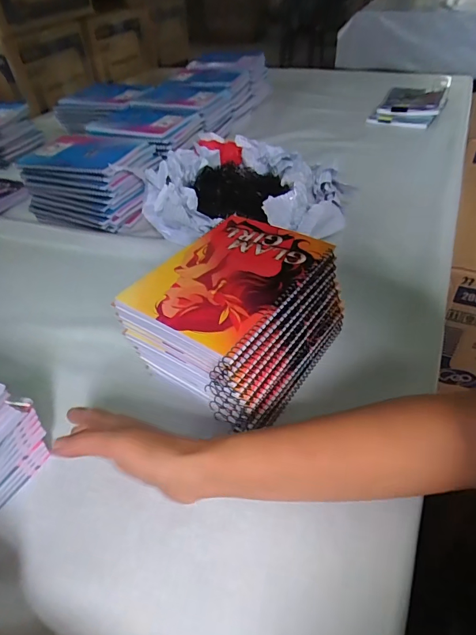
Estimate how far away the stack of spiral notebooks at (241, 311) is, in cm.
44.4
